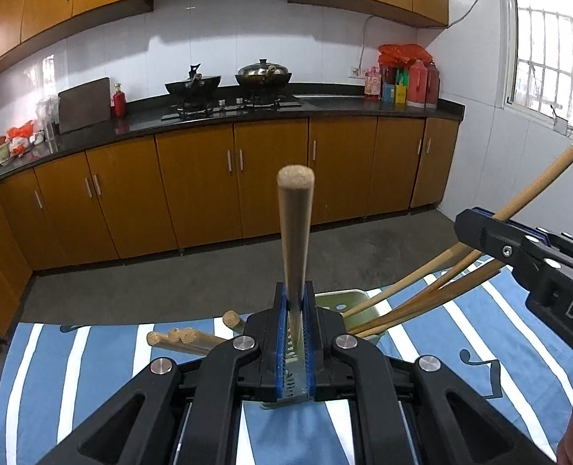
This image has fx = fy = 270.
**Which is closer to the camera if you compare pixel (371, 13) and pixel (213, 79)?**
pixel (213, 79)

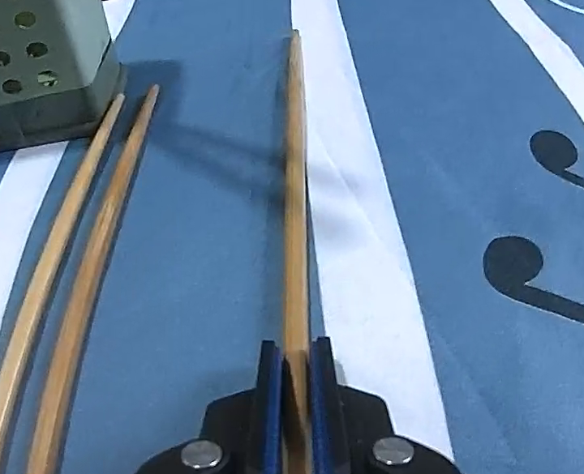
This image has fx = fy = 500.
**Which is closer to the camera if you compare pixel (102, 345) and pixel (356, 27)?**
pixel (102, 345)

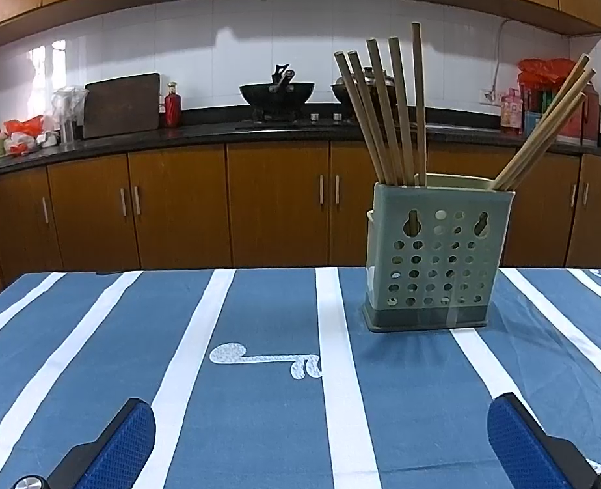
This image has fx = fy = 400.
**Which is closer to the camera if you compare pixel (359, 459) and the pale green perforated utensil holder at (432, 261)?**
pixel (359, 459)

